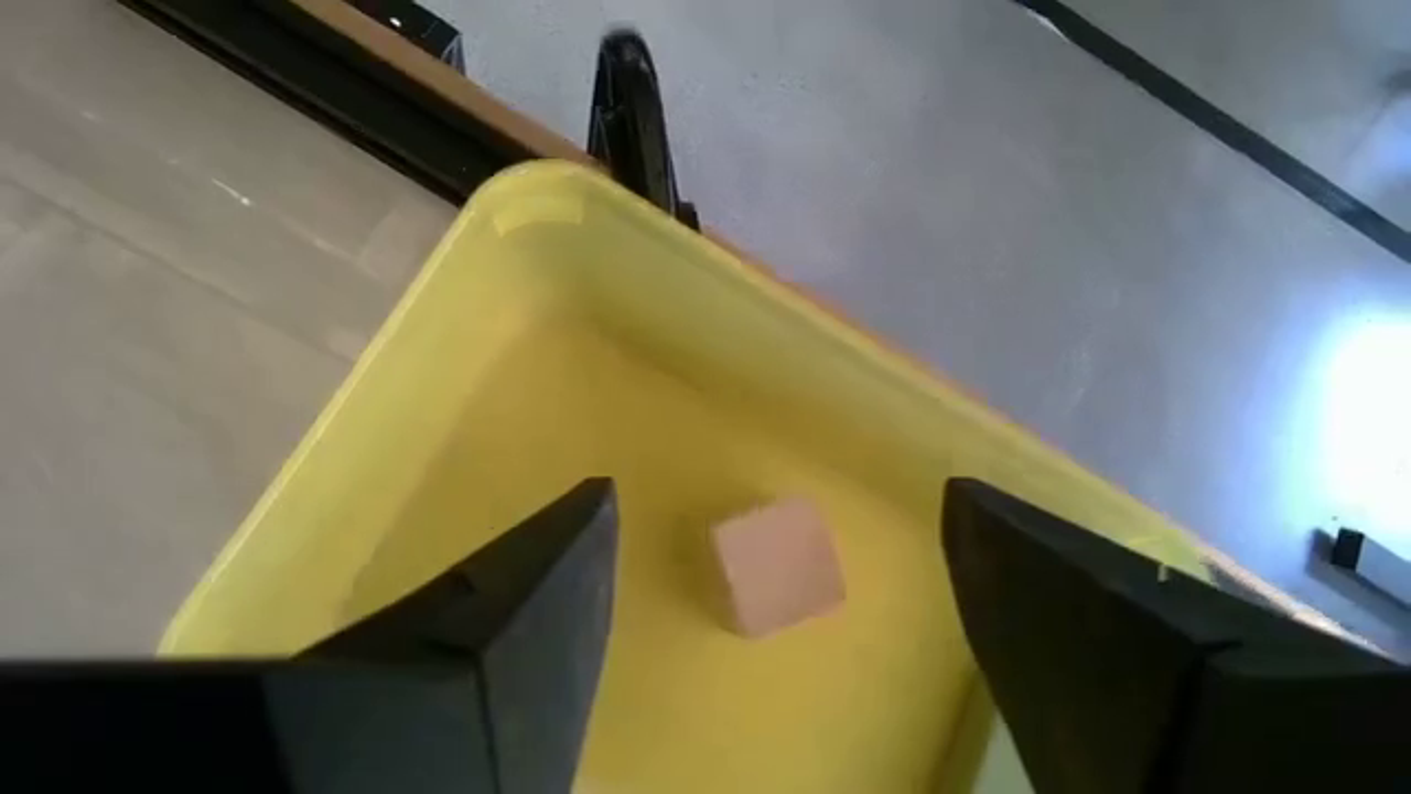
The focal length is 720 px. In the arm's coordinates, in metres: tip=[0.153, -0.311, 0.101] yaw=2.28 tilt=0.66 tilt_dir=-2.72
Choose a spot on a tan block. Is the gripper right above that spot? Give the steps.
Tan block: pixel (777, 565)
Going straight down, the gripper lands at: (666, 556)
Error right in the image ≈ 0.023 m
Error up in the image ≈ -0.004 m
Image right, in the arm's axes = (cos(yaw), sin(yaw)) = (cos(2.28), sin(2.28)) = (-0.651, 0.759)
Image up, in the arm's axes = (-sin(yaw), cos(yaw)) = (-0.759, -0.651)
Move = error right * image right + error up * image up = 0.023 * (-0.651, 0.759) + (-0.004) * (-0.759, -0.651) = (-0.012, 0.020) m
New position = tip + move = (0.153, -0.311) + (-0.012, 0.020) = (0.141, -0.291) m
Distance to move = sqrt((-0.012)^2 + 0.020^2) = 0.023 m
Lined up (within 0.02 m)? 0.023 >= 0.02, so no
